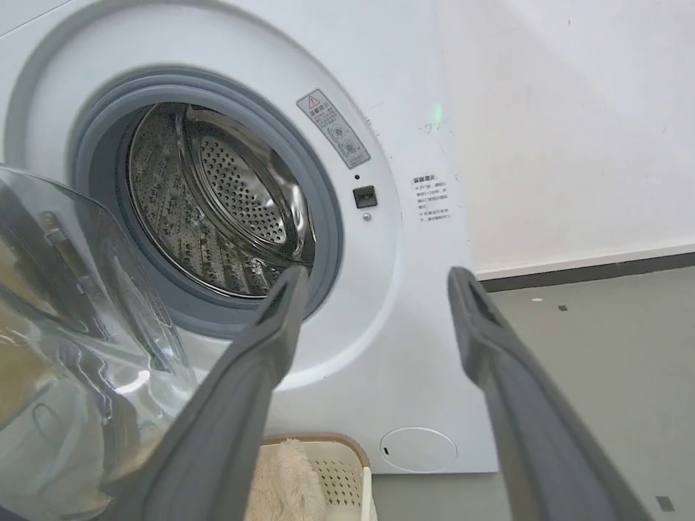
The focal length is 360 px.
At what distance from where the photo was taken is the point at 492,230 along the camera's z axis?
0.846m

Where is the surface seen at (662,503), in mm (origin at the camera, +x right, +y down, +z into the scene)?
(431, 334, 436)

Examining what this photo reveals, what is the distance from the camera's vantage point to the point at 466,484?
1.787ft

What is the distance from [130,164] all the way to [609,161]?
0.900m

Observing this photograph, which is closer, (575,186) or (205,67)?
(205,67)

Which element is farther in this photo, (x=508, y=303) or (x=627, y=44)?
(x=508, y=303)

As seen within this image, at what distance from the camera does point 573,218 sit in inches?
31.25

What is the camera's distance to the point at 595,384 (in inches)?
24.64

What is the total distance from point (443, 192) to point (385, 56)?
12.8 centimetres

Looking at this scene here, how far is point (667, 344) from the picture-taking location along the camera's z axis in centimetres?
64.8

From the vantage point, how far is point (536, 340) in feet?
2.485

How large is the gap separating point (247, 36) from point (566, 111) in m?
0.668

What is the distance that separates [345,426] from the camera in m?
0.520

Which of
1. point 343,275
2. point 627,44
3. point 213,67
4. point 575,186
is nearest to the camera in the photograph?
point 213,67

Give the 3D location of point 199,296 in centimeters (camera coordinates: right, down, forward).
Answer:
(-22.4, 5.5, 55.1)

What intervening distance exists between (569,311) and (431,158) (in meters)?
0.697

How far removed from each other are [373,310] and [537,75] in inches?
23.88

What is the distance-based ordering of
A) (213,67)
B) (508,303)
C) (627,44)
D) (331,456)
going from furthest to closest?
(508,303) > (627,44) > (331,456) > (213,67)

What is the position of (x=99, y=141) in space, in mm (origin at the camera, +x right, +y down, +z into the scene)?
(-278, -133, 405)

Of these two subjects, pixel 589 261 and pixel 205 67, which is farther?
pixel 589 261

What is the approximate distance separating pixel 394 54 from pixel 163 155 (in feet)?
1.927

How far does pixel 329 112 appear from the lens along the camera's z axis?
0.337m

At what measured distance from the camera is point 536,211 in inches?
31.65
